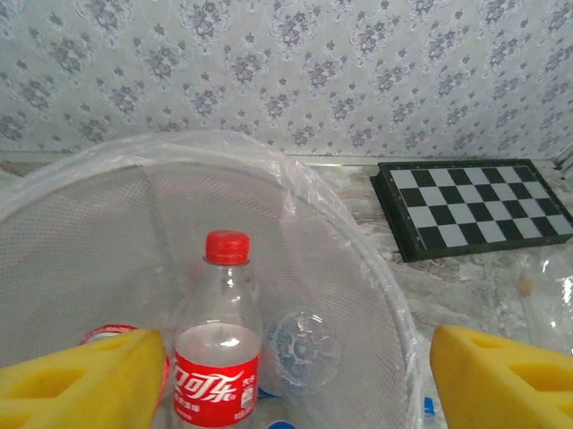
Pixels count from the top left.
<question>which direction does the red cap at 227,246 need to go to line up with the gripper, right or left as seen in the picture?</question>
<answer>right</answer>
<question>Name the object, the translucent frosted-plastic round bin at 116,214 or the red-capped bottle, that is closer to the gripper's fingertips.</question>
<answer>red-capped bottle</answer>
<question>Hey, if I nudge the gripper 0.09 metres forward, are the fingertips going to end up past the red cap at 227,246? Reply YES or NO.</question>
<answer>NO</answer>
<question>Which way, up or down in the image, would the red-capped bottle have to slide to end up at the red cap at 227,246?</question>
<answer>up</answer>
